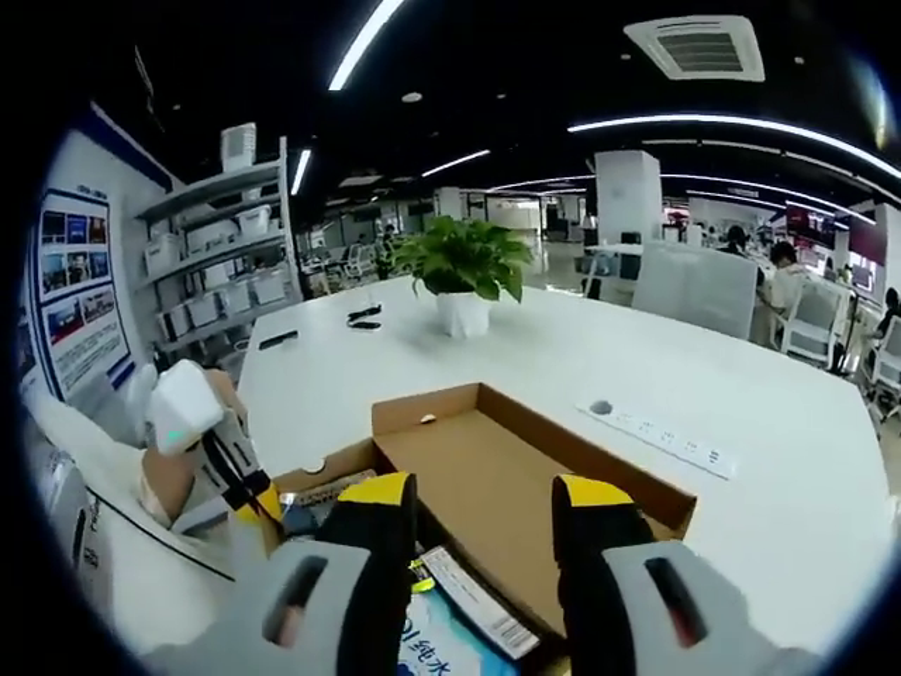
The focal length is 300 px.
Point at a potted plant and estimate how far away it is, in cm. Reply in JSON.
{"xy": [468, 261], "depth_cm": 69.3}
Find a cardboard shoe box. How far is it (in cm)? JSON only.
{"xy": [483, 457], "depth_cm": 30.1}
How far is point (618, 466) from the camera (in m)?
0.247
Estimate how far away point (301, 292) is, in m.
1.976
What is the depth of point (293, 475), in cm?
25.0
